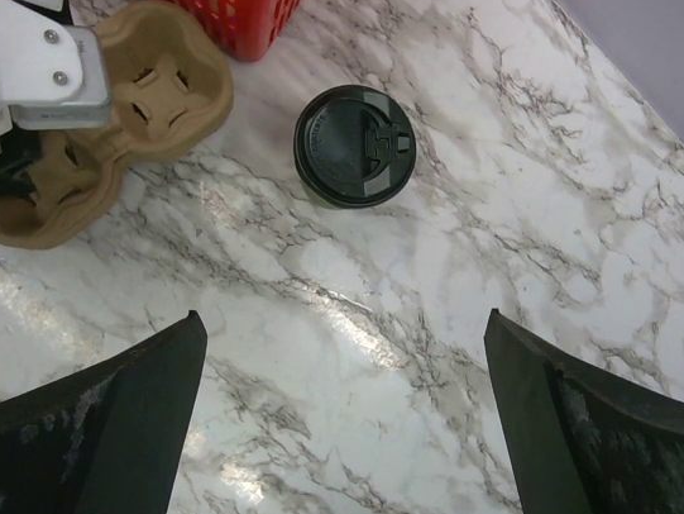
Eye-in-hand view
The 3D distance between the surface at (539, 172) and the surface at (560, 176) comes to 0.025 metres.
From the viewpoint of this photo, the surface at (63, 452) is 0.082 metres away.
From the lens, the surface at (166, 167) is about 0.441 metres away.
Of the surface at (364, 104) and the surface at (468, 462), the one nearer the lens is the surface at (364, 104).
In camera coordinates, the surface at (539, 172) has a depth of 0.503 metres.
